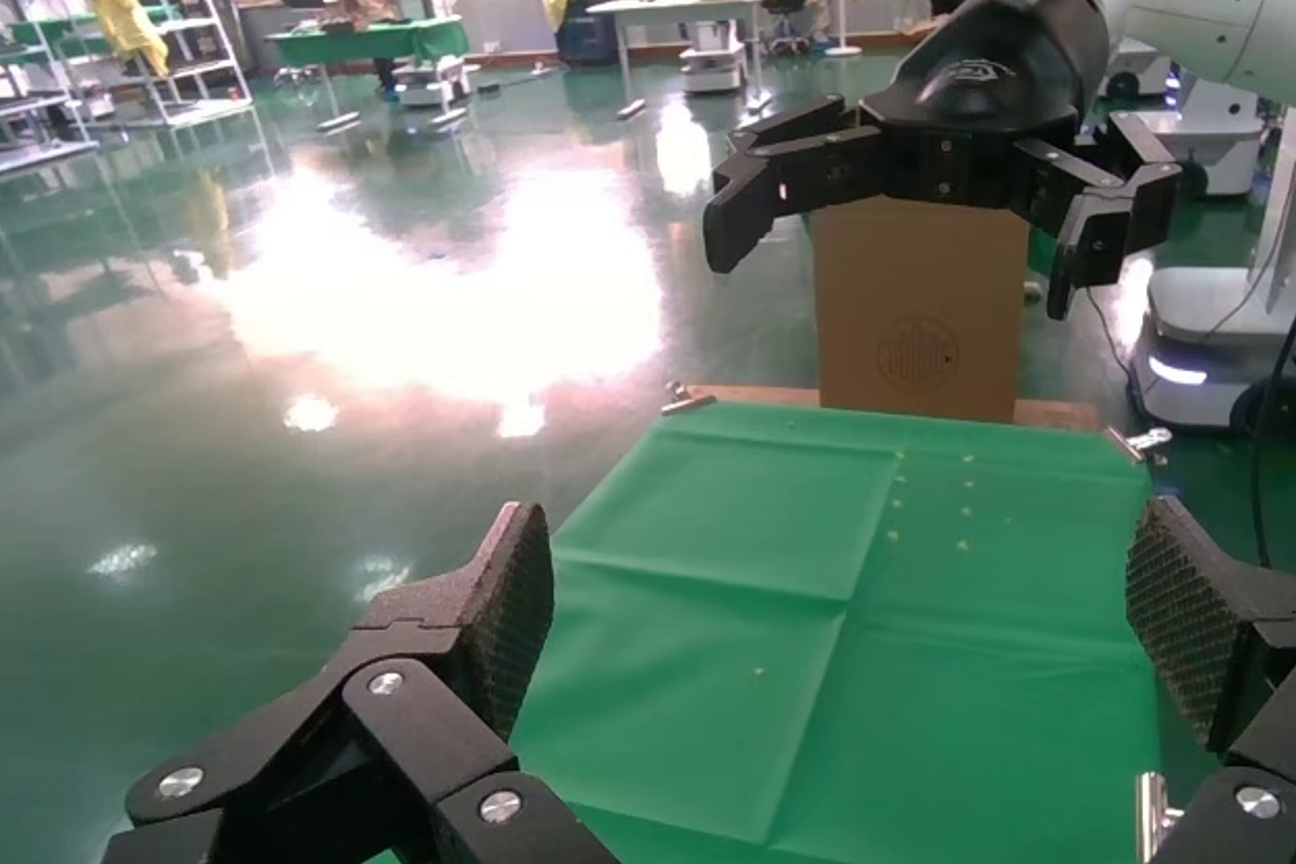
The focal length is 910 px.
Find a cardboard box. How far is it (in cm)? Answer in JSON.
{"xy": [921, 262], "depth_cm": 150.7}
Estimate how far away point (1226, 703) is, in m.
0.123
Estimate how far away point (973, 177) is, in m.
0.324
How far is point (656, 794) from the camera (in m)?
0.636
